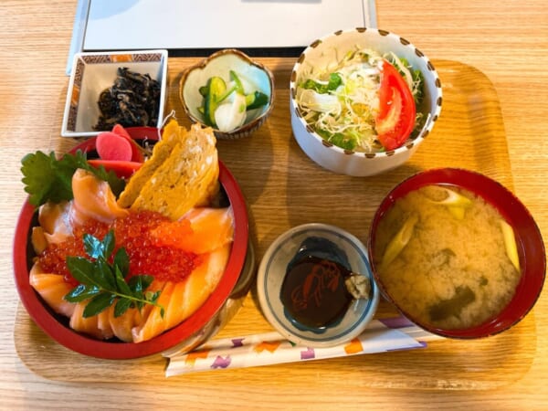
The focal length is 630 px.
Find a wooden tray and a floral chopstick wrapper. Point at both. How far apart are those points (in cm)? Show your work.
Wooden tray: pixel (346, 208), depth ≈ 48.3 cm
Floral chopstick wrapper: pixel (296, 353), depth ≈ 43.5 cm
Offset in the image plane ≈ 10.7 cm
Depth offset = 48.3 - 43.5 = 4.8 cm
Straight-line distance = √(offset in the image plane² + depth offset²) = √(10.7² + 4.8²) = 11.7 cm
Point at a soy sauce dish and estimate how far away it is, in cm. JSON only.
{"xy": [317, 286], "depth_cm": 45.2}
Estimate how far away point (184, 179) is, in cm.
40.0
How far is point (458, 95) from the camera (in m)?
0.519
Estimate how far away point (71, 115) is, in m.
0.485
